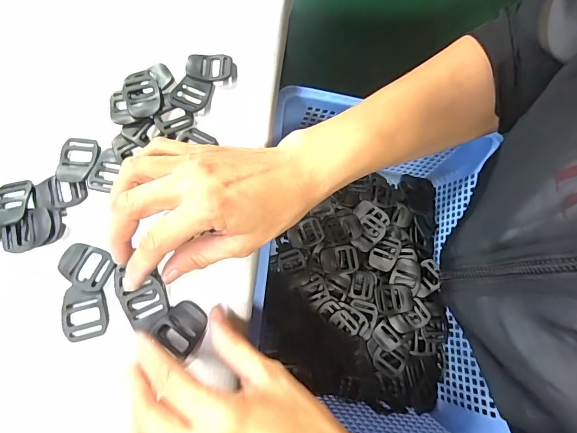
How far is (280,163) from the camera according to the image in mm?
237

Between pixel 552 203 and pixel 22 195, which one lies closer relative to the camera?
pixel 552 203

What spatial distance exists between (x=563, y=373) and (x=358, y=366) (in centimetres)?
20.1

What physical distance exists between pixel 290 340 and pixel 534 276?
0.759 ft

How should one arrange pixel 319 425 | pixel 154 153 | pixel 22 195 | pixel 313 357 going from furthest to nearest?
pixel 313 357 > pixel 22 195 > pixel 154 153 > pixel 319 425

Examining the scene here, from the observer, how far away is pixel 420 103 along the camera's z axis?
0.870 ft

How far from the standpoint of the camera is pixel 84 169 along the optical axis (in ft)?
0.928

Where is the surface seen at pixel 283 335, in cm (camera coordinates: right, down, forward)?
(-0.5, 11.8, 38.8)

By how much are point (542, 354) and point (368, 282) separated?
0.196 m

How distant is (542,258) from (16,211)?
33.3 cm

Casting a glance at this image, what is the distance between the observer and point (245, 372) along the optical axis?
221 millimetres

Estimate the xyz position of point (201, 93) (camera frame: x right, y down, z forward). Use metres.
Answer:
(-0.072, -0.101, 0.306)

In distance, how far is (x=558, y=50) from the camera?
0.247 metres

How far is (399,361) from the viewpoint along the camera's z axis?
38.8cm

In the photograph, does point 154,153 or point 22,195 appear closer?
point 154,153

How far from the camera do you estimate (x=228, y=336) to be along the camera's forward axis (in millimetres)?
231

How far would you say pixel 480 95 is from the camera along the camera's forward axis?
283 mm

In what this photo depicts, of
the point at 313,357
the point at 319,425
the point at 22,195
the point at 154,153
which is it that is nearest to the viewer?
the point at 319,425

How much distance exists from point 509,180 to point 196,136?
22.4 centimetres

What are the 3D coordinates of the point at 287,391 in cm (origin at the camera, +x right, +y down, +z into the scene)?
(-0.1, 9.6, 21.5)

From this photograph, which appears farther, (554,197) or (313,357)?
(313,357)

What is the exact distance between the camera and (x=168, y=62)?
1.590 meters

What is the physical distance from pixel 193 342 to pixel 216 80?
8.00 inches
